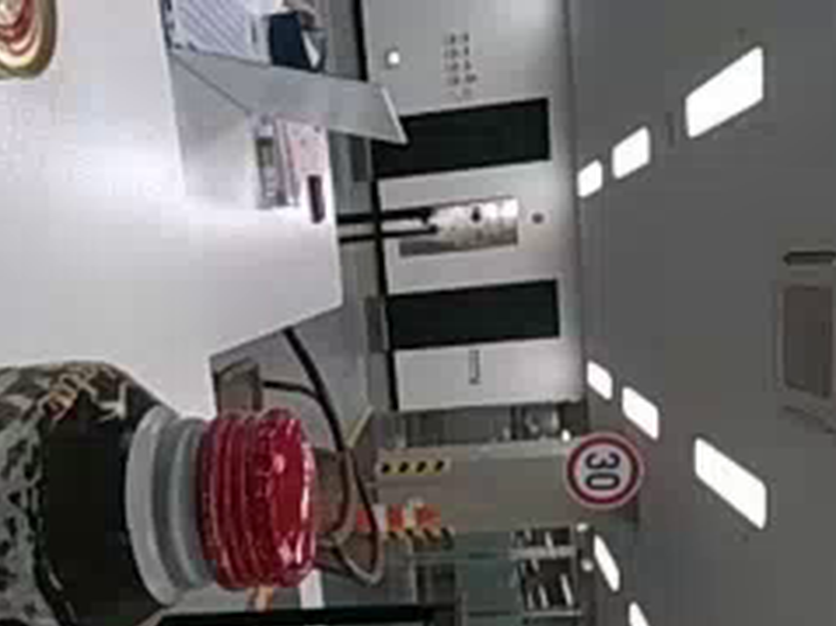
The red cap seen at (257, 473), length end to end, in inches?
1.4
